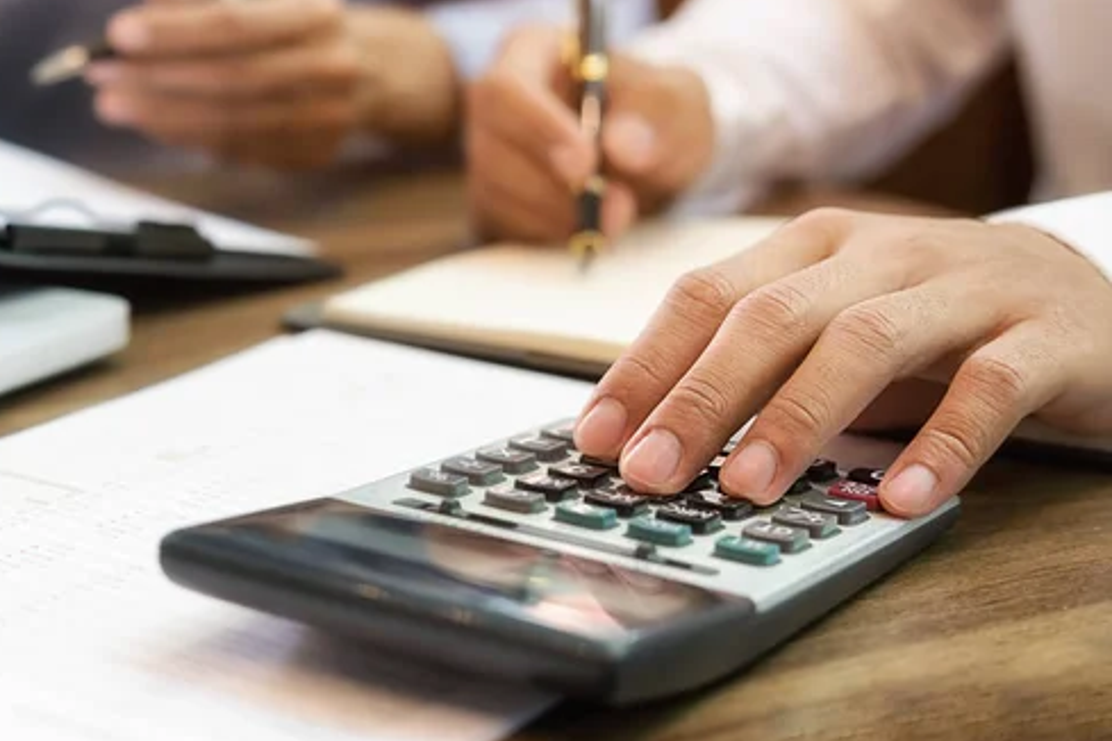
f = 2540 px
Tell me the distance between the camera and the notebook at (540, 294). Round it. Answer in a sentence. It's roughly 87 cm from the lens.
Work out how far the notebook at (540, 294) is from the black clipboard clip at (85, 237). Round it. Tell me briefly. Close to 16 cm.
